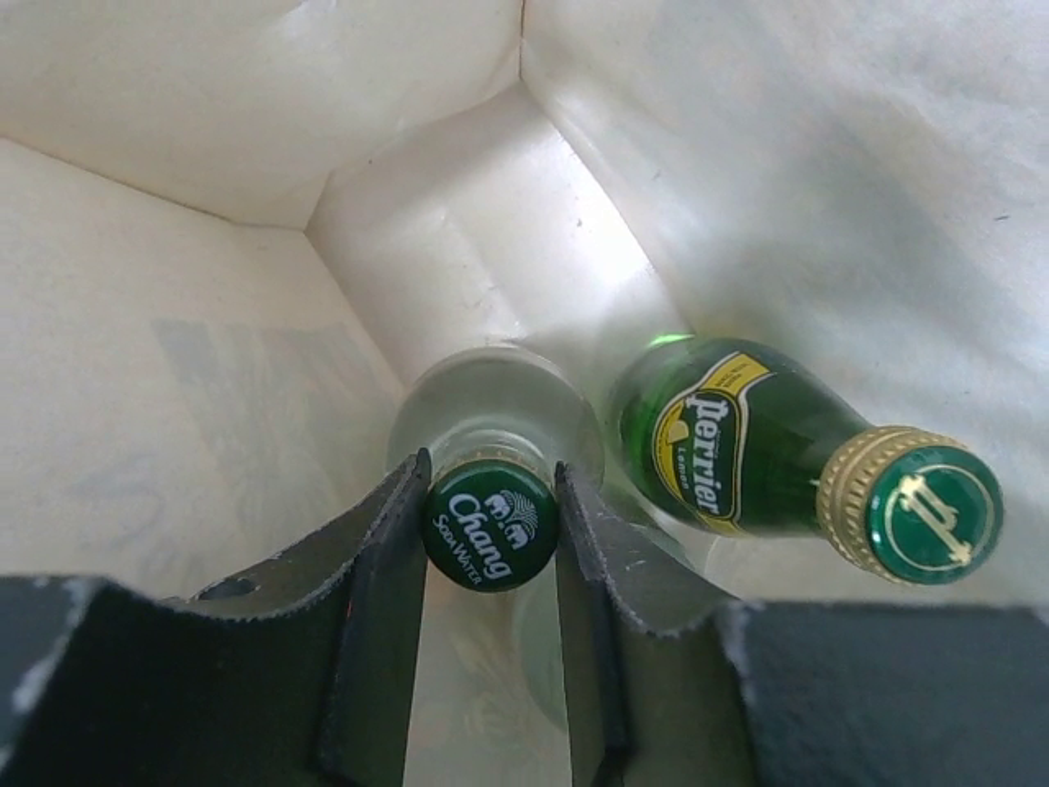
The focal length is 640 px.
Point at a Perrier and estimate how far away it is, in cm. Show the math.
Pixel: (733, 438)
Opposite edges: (775, 535), (835, 393)
Size in the image = sqrt((835 - 775)**2 + (535 - 393)**2) = 154 px
True size ~ 4.0 cm
Depth = focal length * true size / size in the image = 640 * 4.0 / 154 = 16.6 cm
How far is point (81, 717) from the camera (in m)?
0.030
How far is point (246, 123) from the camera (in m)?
0.175
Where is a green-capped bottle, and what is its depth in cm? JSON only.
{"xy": [497, 417], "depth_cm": 16.4}
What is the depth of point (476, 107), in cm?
26.3
